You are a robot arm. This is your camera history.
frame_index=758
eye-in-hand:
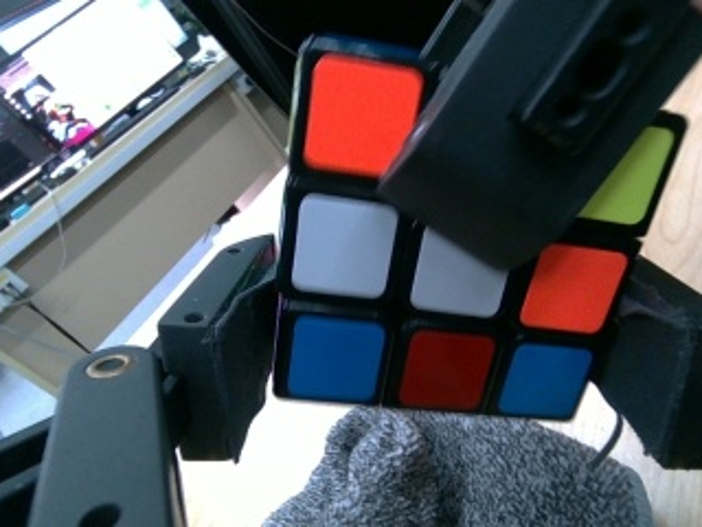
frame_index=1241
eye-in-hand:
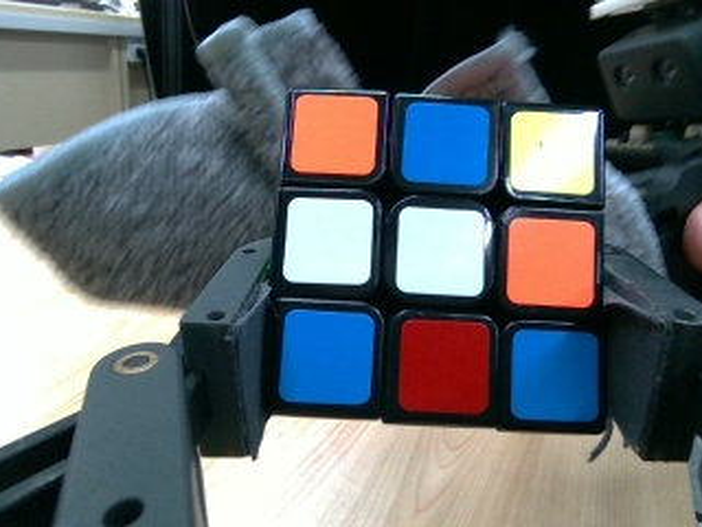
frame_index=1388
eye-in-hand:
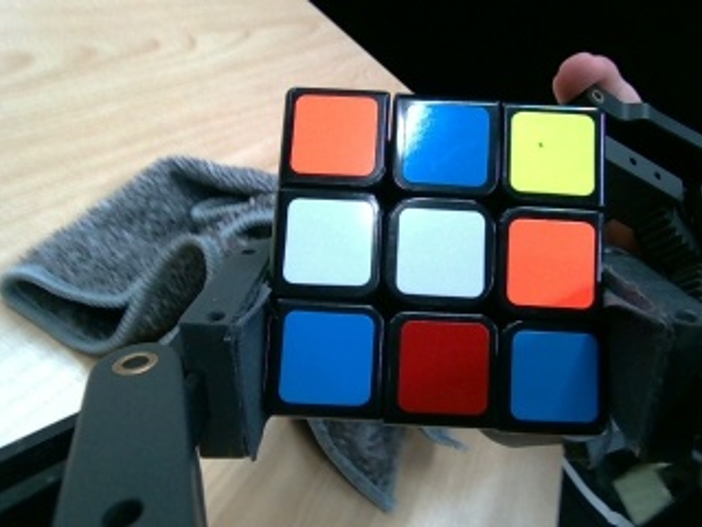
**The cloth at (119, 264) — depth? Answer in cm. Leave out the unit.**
18.5

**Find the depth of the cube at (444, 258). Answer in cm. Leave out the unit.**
8.6

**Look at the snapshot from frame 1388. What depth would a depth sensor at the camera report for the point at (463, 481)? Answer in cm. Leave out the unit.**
21.9

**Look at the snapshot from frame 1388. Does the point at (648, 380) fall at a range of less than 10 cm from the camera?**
Yes.

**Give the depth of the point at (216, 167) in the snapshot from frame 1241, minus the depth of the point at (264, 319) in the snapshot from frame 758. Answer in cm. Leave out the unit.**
4.9

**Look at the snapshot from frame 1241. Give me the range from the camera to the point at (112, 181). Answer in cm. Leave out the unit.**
13.5

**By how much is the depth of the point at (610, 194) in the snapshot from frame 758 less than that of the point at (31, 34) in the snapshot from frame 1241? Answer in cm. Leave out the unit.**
141.1

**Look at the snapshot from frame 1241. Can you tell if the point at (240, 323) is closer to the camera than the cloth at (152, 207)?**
Yes.

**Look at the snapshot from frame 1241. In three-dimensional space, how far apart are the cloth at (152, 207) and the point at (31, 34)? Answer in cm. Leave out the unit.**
176.1

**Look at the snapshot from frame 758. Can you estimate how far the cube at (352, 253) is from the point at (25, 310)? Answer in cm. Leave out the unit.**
158.2

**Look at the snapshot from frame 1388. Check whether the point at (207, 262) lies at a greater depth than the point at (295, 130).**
Yes.

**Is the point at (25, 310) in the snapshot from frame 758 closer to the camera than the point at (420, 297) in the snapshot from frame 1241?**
No.

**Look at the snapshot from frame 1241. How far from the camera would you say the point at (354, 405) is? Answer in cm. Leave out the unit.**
8.5

